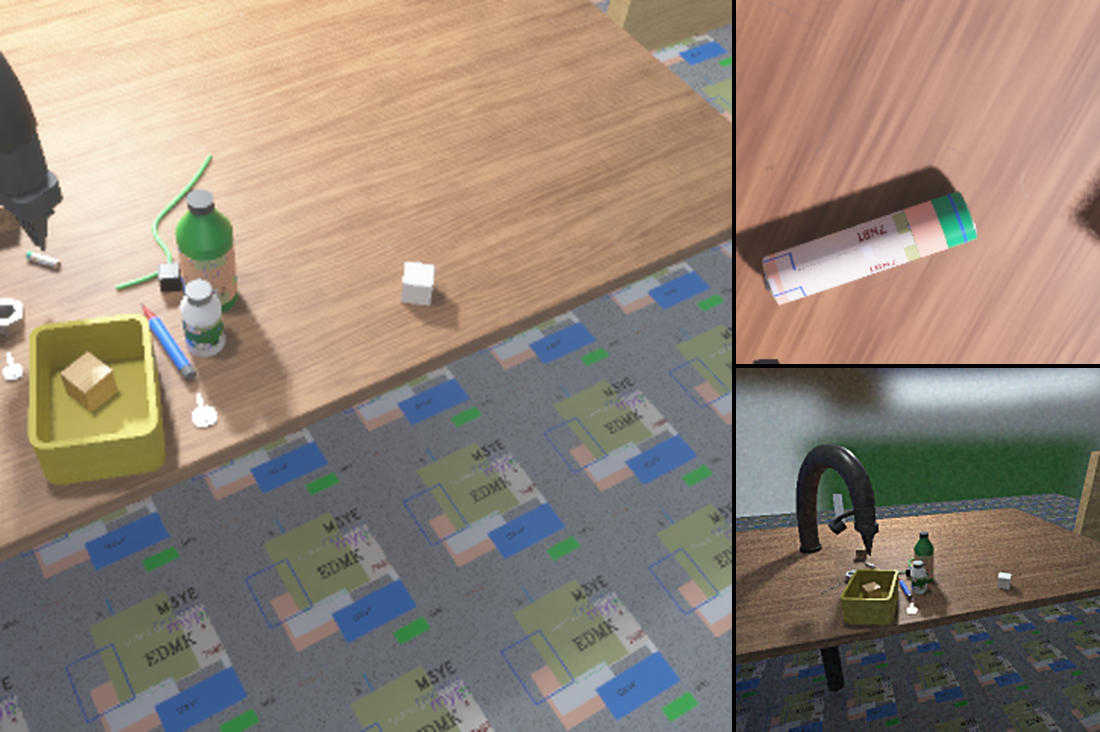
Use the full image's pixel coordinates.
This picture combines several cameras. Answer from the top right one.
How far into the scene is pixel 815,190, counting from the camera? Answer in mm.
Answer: Around 204 millimetres
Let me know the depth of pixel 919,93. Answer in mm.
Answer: Around 199 millimetres
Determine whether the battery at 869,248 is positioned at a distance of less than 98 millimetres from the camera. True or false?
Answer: False
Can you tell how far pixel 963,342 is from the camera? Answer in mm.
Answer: Around 231 millimetres
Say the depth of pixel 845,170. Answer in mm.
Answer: Around 204 millimetres
